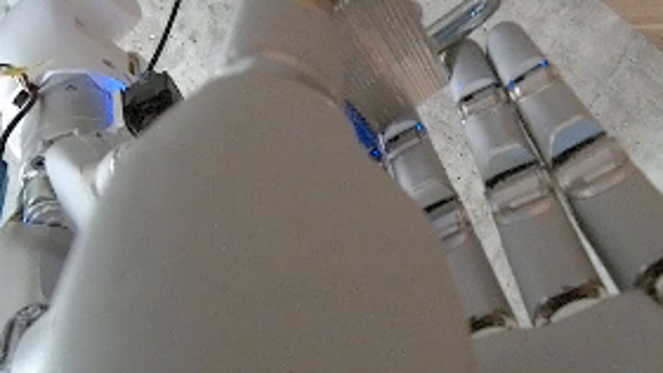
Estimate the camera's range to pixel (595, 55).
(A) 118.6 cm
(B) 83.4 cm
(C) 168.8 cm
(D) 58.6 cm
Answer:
(B) 83.4 cm
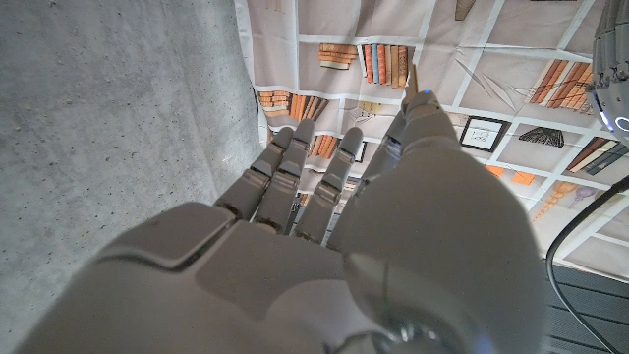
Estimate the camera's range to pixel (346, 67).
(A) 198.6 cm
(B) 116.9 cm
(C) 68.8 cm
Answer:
(C) 68.8 cm
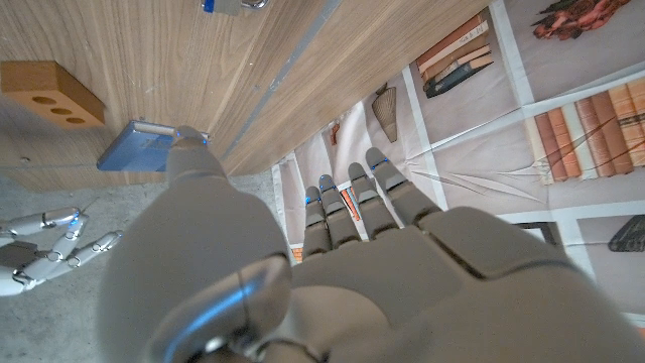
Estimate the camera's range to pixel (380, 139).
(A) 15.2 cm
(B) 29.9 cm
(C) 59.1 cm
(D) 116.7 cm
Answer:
(C) 59.1 cm
